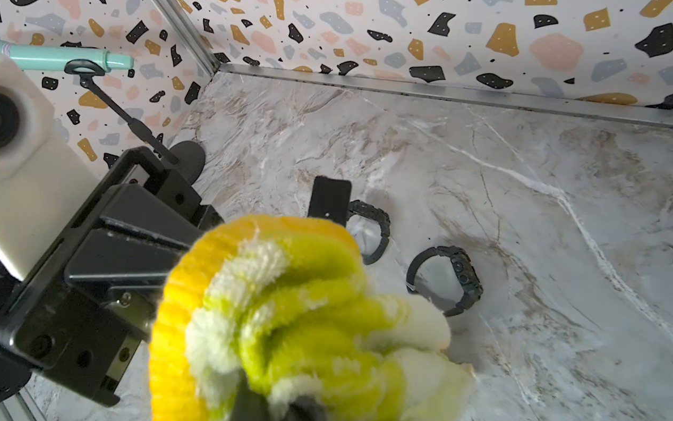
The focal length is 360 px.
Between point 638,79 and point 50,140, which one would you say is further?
point 638,79

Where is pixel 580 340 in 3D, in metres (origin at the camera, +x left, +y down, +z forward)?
(-0.242, 0.119, 0.431)

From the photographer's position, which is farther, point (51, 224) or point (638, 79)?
point (638, 79)

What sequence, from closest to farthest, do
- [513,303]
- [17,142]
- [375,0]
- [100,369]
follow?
1. [17,142]
2. [100,369]
3. [513,303]
4. [375,0]

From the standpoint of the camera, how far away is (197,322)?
0.085 metres

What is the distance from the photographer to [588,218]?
476 mm

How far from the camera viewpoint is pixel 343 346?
9.1 cm

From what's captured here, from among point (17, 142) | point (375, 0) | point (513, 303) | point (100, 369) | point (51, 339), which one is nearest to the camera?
point (17, 142)

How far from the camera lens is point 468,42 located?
543 mm

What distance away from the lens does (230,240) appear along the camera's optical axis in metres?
0.089

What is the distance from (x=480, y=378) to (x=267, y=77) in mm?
621

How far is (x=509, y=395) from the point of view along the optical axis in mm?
426

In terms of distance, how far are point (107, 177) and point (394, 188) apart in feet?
1.455

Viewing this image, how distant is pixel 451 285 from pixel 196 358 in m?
0.432

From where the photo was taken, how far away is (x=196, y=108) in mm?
764

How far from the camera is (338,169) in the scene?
1.956ft

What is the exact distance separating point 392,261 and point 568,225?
204 mm

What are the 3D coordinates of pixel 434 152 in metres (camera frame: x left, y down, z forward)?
(-0.141, -0.084, 0.563)

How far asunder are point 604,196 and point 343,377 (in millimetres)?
502

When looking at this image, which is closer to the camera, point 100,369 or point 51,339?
point 51,339

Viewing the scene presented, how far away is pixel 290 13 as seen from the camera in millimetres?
614

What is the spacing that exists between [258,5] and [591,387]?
0.677 m

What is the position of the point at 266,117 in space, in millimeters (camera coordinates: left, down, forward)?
(144, -176, 695)
